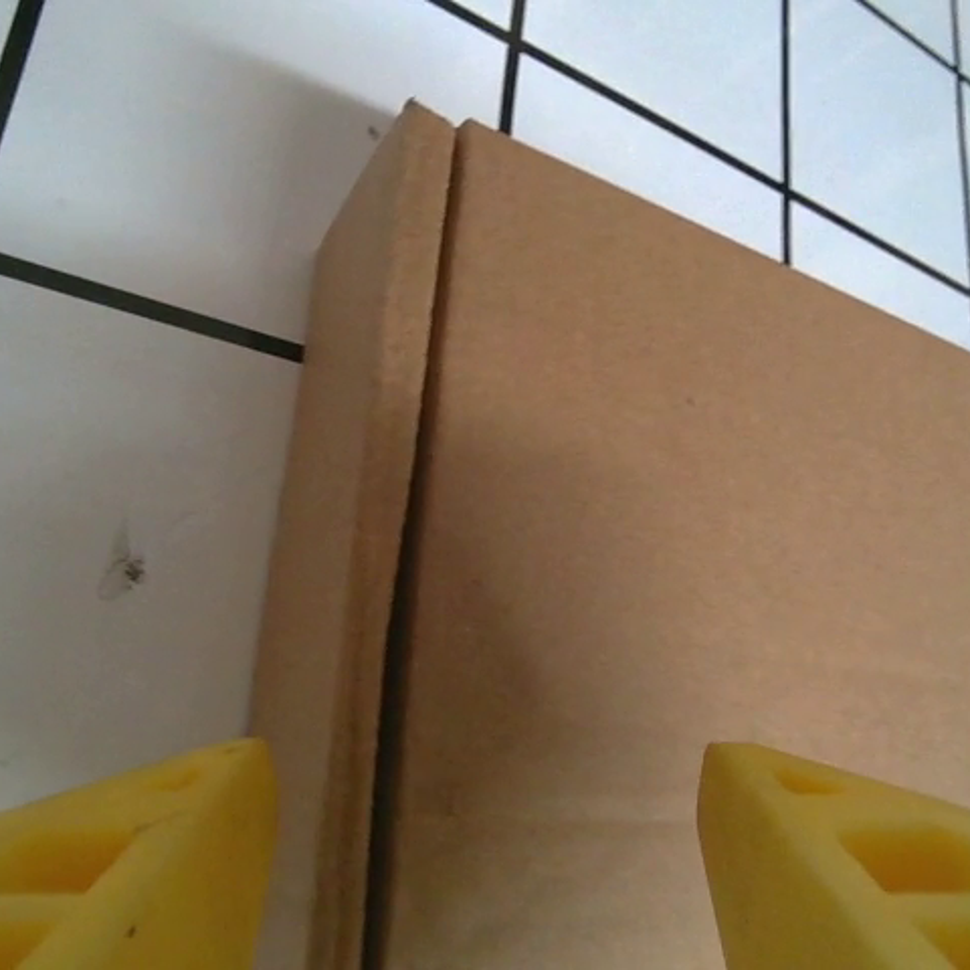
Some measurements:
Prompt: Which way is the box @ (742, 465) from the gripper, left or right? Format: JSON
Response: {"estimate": "right"}

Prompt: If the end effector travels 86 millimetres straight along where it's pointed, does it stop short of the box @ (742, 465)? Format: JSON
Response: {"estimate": false}

